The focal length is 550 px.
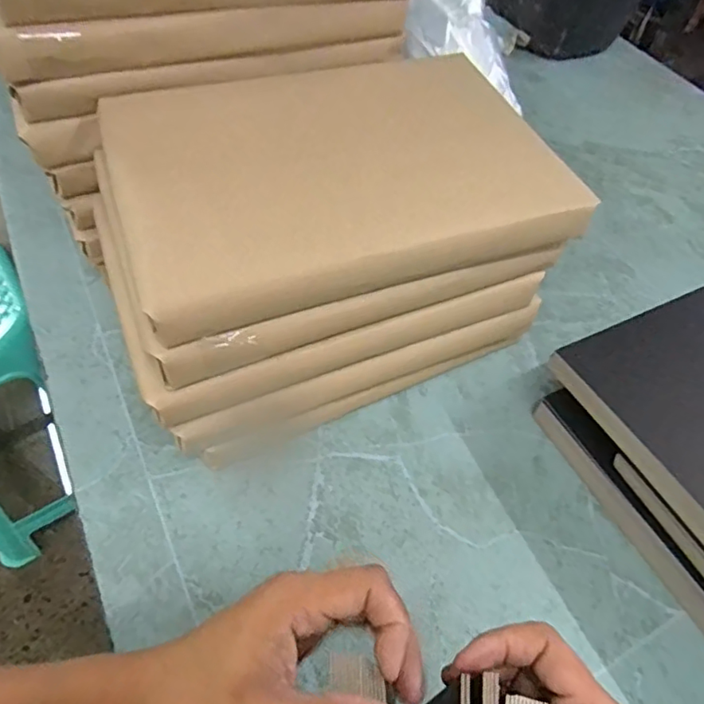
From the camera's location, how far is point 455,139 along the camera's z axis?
552 millimetres

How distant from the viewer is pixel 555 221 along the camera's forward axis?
48.8 cm

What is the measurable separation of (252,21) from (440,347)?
0.373 metres

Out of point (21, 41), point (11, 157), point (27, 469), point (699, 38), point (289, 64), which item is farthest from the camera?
point (699, 38)

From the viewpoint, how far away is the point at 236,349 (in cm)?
44.3

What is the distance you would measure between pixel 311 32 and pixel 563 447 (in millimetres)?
504

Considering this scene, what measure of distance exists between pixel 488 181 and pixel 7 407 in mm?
1553

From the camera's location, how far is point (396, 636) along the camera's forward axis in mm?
222

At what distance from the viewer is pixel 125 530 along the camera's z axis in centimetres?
49.6

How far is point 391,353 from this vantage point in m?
0.541

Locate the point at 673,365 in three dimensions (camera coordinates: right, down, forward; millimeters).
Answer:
(311, 14, 533)

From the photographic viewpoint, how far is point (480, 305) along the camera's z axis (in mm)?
544

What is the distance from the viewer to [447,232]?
1.495 feet

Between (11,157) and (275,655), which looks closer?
(275,655)

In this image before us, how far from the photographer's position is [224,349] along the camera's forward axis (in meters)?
0.438

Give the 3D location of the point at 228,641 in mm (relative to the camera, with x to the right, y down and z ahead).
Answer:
(-49, 115, 219)

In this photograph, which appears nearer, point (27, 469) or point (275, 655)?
point (275, 655)

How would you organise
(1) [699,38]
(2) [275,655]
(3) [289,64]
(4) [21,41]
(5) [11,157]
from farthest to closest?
(1) [699,38] → (5) [11,157] → (3) [289,64] → (4) [21,41] → (2) [275,655]

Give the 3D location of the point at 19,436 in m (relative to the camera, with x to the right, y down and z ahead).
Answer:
(-0.941, 0.240, 1.557)

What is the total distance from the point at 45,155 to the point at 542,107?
829mm

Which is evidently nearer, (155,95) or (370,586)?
(370,586)

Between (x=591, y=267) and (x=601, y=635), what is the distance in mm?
472

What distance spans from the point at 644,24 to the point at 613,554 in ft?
7.521
